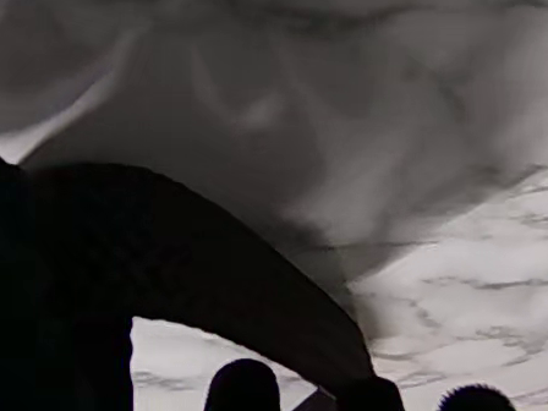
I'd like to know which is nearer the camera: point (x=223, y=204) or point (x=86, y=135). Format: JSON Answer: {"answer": "point (x=86, y=135)"}
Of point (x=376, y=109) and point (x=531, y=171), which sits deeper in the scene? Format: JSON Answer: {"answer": "point (x=531, y=171)"}
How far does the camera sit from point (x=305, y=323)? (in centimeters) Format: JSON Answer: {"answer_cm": 16.8}
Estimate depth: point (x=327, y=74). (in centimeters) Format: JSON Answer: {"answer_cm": 12.3}
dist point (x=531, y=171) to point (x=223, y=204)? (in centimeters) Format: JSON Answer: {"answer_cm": 7.4}
